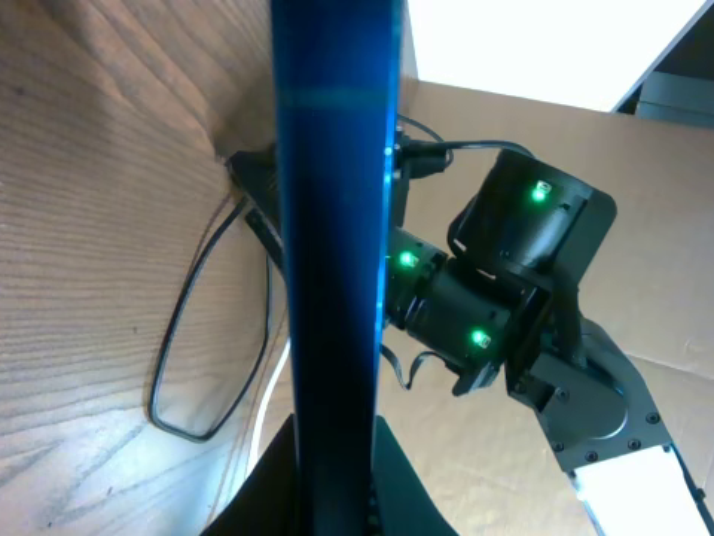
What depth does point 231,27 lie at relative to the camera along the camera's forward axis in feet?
0.977

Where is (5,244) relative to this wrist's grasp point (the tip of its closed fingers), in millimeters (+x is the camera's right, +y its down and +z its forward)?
(-138, -43, 93)

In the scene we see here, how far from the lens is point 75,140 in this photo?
0.680 feet

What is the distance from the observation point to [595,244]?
25.7 cm

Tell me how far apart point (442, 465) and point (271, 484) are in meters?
0.904

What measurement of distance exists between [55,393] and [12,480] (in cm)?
4.3

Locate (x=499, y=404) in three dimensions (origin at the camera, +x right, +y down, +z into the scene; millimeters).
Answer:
(253, 243, 870)

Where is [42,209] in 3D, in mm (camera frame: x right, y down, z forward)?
(-135, -25, 201)

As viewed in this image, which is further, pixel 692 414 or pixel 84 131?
pixel 692 414

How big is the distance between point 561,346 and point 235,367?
0.317 metres

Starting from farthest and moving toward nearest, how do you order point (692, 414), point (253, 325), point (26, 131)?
point (692, 414)
point (253, 325)
point (26, 131)

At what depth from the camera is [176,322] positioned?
0.330 metres

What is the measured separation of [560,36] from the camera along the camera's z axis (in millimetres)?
697

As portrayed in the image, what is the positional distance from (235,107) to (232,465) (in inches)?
15.60

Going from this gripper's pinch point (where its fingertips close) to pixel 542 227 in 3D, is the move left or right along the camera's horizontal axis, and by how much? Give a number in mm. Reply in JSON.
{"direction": "right", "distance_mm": 101}

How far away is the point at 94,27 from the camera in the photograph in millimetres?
201

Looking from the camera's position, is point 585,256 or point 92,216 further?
point 585,256

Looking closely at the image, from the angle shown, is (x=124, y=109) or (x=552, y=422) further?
(x=552, y=422)

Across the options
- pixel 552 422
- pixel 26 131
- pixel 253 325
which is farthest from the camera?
pixel 253 325

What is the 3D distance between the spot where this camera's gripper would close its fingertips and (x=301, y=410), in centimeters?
4.0

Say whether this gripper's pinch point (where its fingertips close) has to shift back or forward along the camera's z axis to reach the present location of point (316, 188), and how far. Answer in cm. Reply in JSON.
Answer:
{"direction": "back", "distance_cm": 4.9}

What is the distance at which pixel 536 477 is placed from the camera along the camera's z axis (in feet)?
2.780

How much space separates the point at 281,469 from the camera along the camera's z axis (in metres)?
0.069

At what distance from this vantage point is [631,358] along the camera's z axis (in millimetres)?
823

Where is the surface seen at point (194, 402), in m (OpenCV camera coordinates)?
(-0.137, 0.113, 0.401)

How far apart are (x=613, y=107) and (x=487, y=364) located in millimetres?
774

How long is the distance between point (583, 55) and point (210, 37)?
2.126 ft
